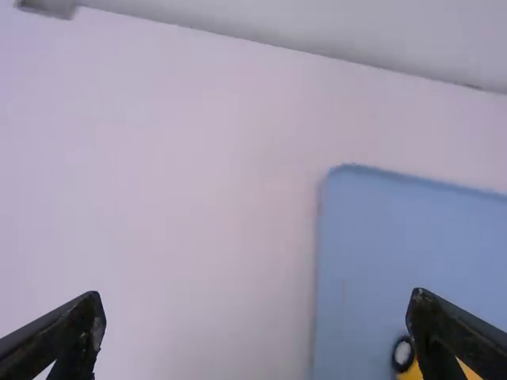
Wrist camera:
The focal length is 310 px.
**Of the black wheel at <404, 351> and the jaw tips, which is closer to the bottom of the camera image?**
the black wheel at <404, 351>

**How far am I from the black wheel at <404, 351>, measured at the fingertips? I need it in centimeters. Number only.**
20.6

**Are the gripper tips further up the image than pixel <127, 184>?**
no

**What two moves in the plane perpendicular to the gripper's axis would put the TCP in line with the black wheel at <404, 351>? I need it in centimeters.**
right 11.6, then down 14.3

